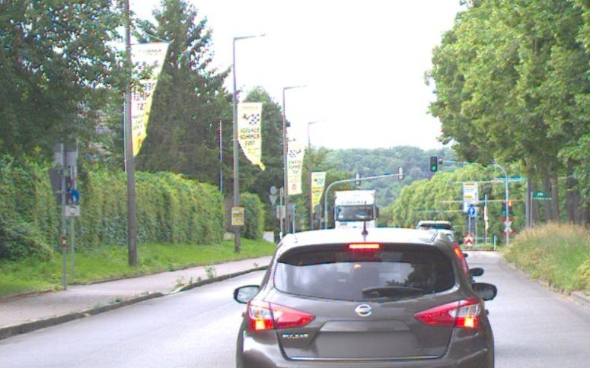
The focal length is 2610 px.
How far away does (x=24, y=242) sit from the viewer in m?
73.3

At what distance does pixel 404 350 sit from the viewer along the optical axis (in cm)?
1684

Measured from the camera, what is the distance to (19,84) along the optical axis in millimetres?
58282

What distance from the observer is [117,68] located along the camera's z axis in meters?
58.5

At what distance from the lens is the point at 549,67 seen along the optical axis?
74.8 metres

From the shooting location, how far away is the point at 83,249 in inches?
2920

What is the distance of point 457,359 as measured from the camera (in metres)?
16.7

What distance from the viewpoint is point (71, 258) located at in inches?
2855

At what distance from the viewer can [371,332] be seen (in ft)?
55.0
